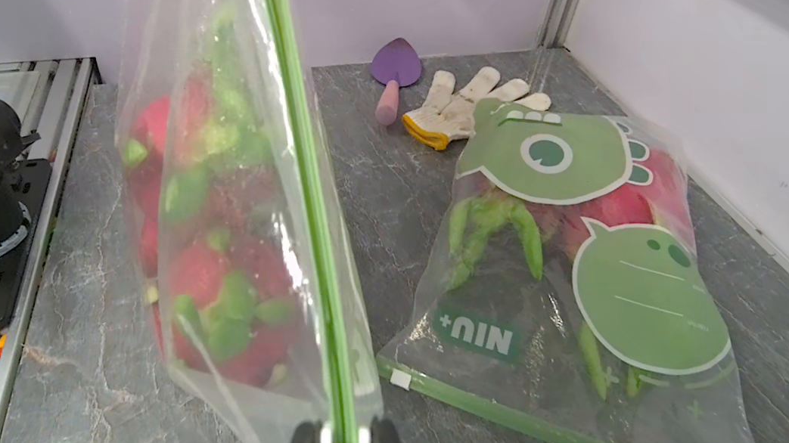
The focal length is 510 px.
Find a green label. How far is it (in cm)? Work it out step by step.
Location: (464, 329)
Edge pixels: (433, 320), (519, 349)
Size in the image = √((519 − 433)² + (349 − 320)²) = 91 px
Real size ≈ 6.6 cm
Depth = focal length × real size ÷ size in the image = 510 × 6.6 ÷ 91 = 37.0 cm
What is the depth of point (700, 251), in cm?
51.4
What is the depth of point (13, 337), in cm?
41.6
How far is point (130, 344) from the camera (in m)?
0.416
